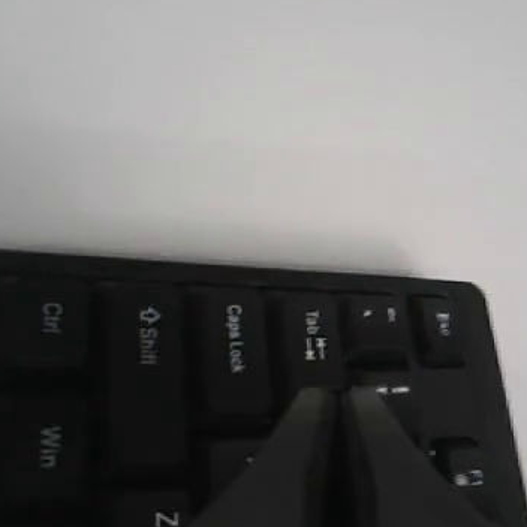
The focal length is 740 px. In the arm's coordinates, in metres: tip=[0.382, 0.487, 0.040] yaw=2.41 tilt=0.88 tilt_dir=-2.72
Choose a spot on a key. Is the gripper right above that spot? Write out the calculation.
Key: at (39, 315)
Going straight down, the gripper lands at: (217, 515)
Offset right in the picture ≈ -0.046 m
Offset up in the picture ≈ 0.034 m
Picture right, in the arm's axes = (cos(yaw), sin(yaw)) = (cos(2.41), sin(2.41)) = (-0.744, 0.668)
Picture up, in the arm's axes = (-sin(yaw), cos(yaw)) = (-0.668, -0.744)
Move = offset right * picture right + offset up * picture up = -0.046 * (-0.744, 0.668) + 0.034 * (-0.668, -0.744) = (0.012, -0.056) m
Goal = tip + move = (0.382, 0.487) + (0.012, -0.056) = (0.394, 0.431) m
Length of the move = sqrt(0.012^2 + (-0.056)^2) = 0.057 m
Lined up (within 0.02 m)? 0.057 >= 0.02, so no
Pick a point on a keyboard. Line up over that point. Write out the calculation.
Keyboard: at (69, 404)
Going straight down, the gripper lands at: (217, 515)
Offset right in the picture ≈ -0.038 m
Offset up in the picture ≈ 0.017 m
Picture right, in the arm's axes = (cos(yaw), sin(yaw)) = (cos(2.41), sin(2.41)) = (-0.744, 0.668)
Picture up, in the arm's axes = (-sin(yaw), cos(yaw)) = (-0.668, -0.744)
Move = offset right * picture right + offset up * picture up = -0.038 * (-0.744, 0.668) + 0.017 * (-0.668, -0.744) = (0.017, -0.038) m
Goal = tip + move = (0.382, 0.487) + (0.017, -0.038) = (0.399, 0.449) m
Length of the move = sqrt(0.017^2 + (-0.038)^2) = 0.042 m
Already lined up (within 0.02 m)? 0.042 >= 0.02, so no
